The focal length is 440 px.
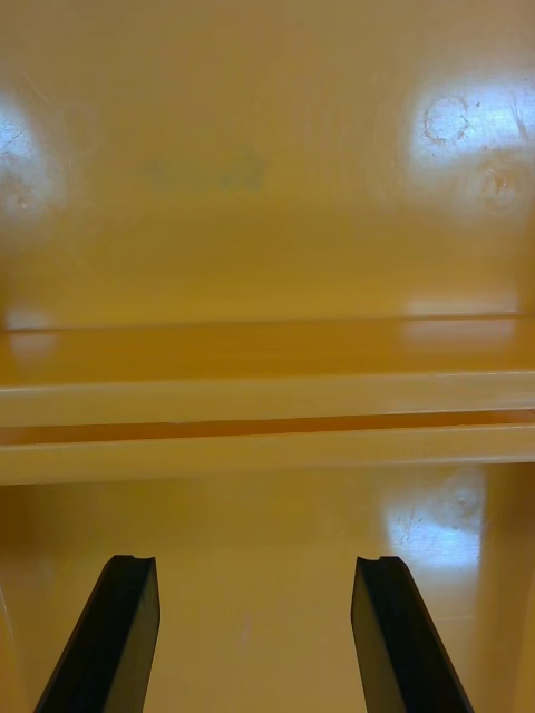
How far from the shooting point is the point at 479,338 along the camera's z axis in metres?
0.18

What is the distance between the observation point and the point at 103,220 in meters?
0.19

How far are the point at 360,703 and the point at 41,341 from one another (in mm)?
289

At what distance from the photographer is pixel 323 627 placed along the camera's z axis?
0.844ft

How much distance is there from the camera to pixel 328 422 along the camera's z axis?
0.15m

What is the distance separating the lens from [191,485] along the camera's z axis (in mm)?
228

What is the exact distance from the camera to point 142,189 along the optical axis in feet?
0.61

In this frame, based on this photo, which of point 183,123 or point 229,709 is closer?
point 183,123

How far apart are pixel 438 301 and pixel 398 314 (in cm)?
1.9

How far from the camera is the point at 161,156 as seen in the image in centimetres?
18.3

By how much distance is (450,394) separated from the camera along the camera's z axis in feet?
0.49

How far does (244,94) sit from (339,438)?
0.462 feet

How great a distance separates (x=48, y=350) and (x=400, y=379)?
0.14 meters

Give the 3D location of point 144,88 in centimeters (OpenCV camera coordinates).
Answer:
(-4.6, -10.8, 17.6)

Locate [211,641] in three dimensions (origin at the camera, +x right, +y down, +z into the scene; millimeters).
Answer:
(-28, 169, 258)

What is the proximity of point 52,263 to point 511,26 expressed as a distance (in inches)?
8.36

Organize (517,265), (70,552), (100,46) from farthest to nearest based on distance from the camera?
(70,552) > (517,265) > (100,46)

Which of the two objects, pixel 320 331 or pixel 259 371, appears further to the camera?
pixel 320 331

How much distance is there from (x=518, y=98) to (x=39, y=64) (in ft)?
0.64

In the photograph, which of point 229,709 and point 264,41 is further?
point 229,709

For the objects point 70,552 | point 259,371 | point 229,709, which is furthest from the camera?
point 229,709

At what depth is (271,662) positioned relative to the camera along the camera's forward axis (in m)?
0.26

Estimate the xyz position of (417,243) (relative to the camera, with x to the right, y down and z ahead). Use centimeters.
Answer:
(7.1, -5.0, 19.6)
